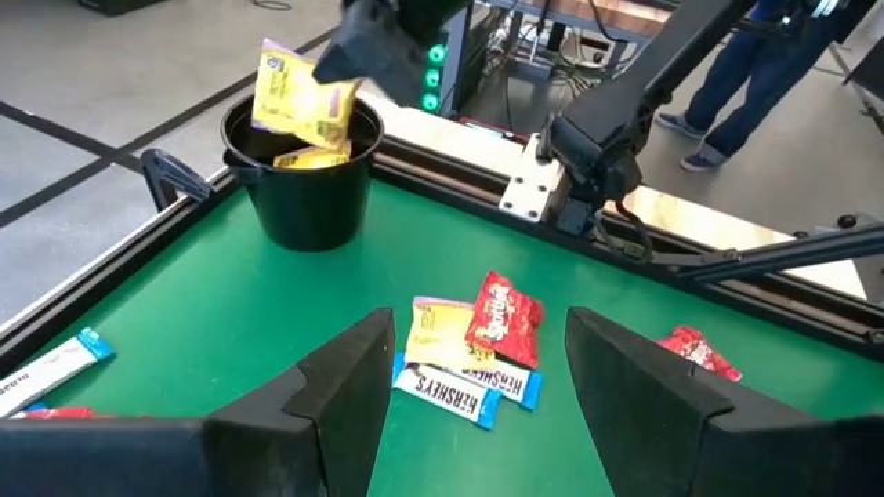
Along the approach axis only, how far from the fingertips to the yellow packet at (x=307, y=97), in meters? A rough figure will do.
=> approx. 0.29 meters
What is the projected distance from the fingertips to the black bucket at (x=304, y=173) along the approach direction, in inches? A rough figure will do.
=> approx. 11 inches
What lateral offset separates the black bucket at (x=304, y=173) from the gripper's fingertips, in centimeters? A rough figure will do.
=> left 13 centimeters
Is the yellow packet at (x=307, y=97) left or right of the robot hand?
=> left
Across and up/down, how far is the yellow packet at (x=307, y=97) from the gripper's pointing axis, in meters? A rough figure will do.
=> left 0.12 meters, up 0.05 meters
